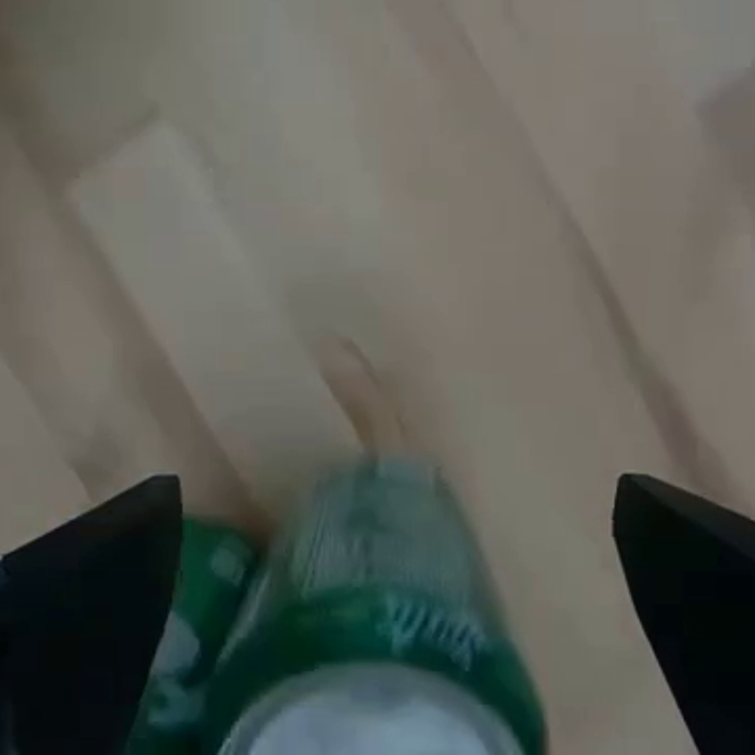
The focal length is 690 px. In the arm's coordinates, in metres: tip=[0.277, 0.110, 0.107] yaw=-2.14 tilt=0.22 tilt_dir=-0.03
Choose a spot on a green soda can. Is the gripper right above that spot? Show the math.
Green soda can: pixel (372, 667)
Going straight down, the gripper lands at: (395, 378)
Error right in the picture ≈ -0.002 m
Error up in the picture ≈ -0.027 m
Picture right, in the arm's axes = (cos(yaw), sin(yaw)) = (cos(-2.14), sin(-2.14)) = (-0.539, -0.842)
Picture up, in the arm's axes = (-sin(yaw), cos(yaw)) = (0.842, -0.539)
Move = error right × picture right + error up × picture up = -0.002 × (-0.539, -0.842) + (-0.027) × (0.842, -0.539) = (-0.022, 0.016) m
Target = tip + move = (0.277, 0.110) + (-0.022, 0.016) = (0.255, 0.126) m
Distance to move = √((-0.022)² + 0.016²) = 0.027 m
Lined up (within 0.02 m)? 0.027 ≥ 0.02, so no
